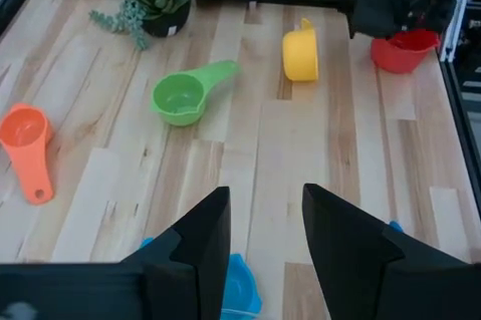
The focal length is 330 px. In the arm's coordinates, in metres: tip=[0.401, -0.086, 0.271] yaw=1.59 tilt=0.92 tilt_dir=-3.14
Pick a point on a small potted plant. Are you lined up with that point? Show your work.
Small potted plant: pixel (156, 5)
Where the gripper would land if lowered vertically: (241, 300)
Gap right in the picture ≈ -0.123 m
Gap up in the picture ≈ 0.378 m
Picture right, in the arm's axes = (cos(yaw), sin(yaw)) = (cos(1.59), sin(1.59)) = (-0.019, 1.000)
Picture up, in the arm's axes = (-sin(yaw), cos(yaw)) = (-1.000, -0.019)
Move = gap right · picture right + gap up · picture up = -0.123 · (-0.019, 1.000) + 0.378 · (-1.000, -0.019) = (-0.376, -0.130) m
Target = tip + move = (0.401, -0.086) + (-0.376, -0.130) = (0.025, -0.216) m
Length of the move = √((-0.376)² + (-0.130)²) = 0.398 m
Lined up (within 0.02 m)? 0.398 ≥ 0.02, so no
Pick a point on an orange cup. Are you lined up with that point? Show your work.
Orange cup: pixel (24, 130)
Where the gripper would land if lowered vertically: (241, 300)
Gap right in the picture ≈ -0.287 m
Gap up in the picture ≈ 0.203 m
Picture right, in the arm's axes = (cos(yaw), sin(yaw)) = (cos(1.59), sin(1.59)) = (-0.019, 1.000)
Picture up, in the arm's axes = (-sin(yaw), cos(yaw)) = (-1.000, -0.019)
Move = gap right · picture right + gap up · picture up = -0.287 · (-0.019, 1.000) + 0.203 · (-1.000, -0.019) = (-0.198, -0.291) m
Target = tip + move = (0.401, -0.086) + (-0.198, -0.291) = (0.203, -0.377) m
Length of the move = √((-0.198)² + (-0.291)²) = 0.352 m
Lined up (within 0.02 m)? 0.352 ≥ 0.02, so no
